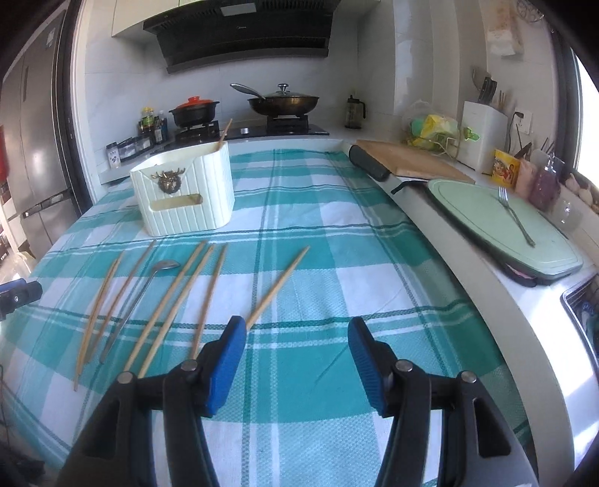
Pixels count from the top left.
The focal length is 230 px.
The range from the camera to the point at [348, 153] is 688 millimeters.
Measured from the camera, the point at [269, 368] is 182 millimeters away.
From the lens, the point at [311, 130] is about 868 millimeters away.
